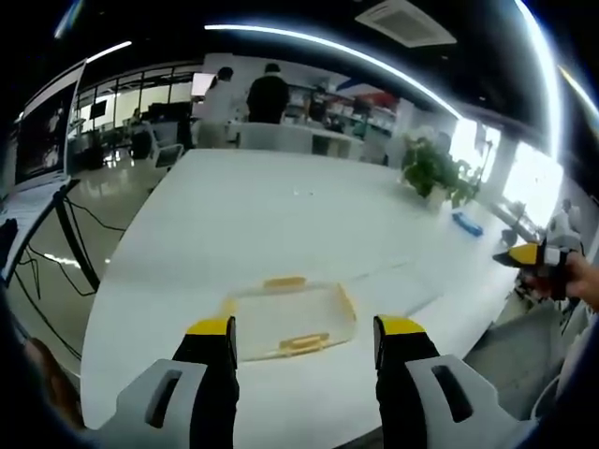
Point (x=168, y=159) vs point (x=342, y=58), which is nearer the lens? point (x=168, y=159)
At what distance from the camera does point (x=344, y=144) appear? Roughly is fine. 10 feet
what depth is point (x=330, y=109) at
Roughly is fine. 13 feet
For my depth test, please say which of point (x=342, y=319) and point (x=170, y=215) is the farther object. point (x=170, y=215)
